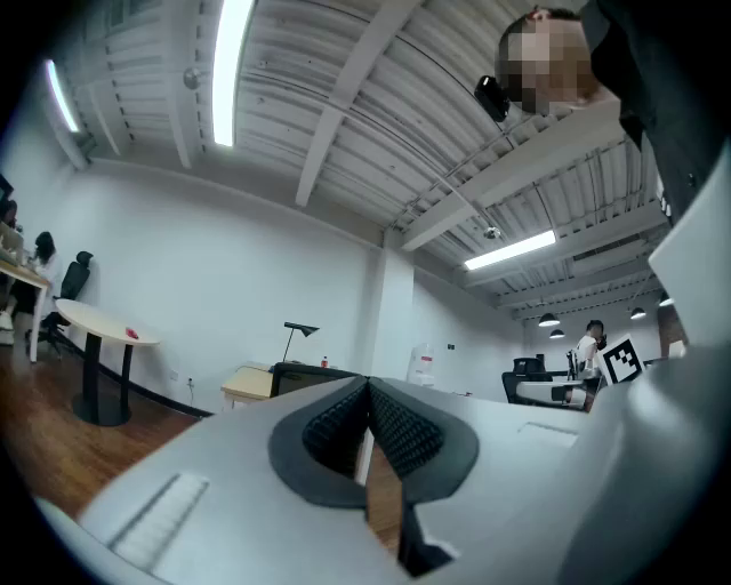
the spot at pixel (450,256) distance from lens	314.2 cm.
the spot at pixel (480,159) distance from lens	136.8 cm.
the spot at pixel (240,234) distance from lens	172.8 cm.
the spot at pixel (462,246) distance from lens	274.4 cm.
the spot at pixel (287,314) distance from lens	185.1 cm.
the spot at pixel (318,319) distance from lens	201.8 cm.
